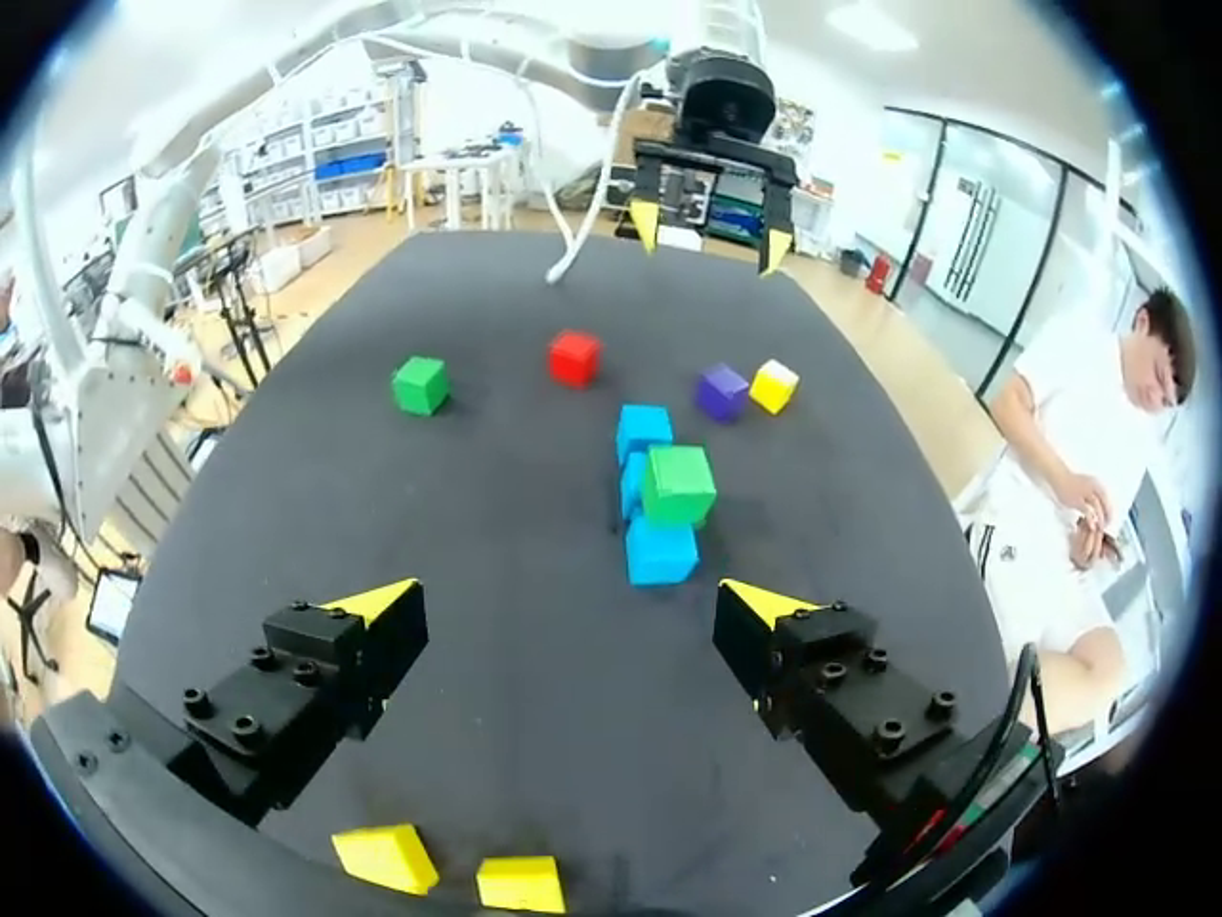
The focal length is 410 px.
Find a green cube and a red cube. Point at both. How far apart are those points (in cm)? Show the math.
Green cube: at (676, 491), depth ≈ 18.3 cm
Red cube: at (575, 352), depth ≈ 31.0 cm
Offset in the image plane ≈ 10.6 cm
Depth offset = 31.0 − 18.3 = 12.7 cm
Straight-line distance = √(offset in the image plane² + depth offset²) = √(10.6² + 12.7²) = 16.5 cm
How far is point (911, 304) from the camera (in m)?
3.103
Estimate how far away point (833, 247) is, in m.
3.735
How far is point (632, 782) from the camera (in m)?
0.134
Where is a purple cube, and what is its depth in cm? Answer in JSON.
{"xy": [718, 390], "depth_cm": 29.9}
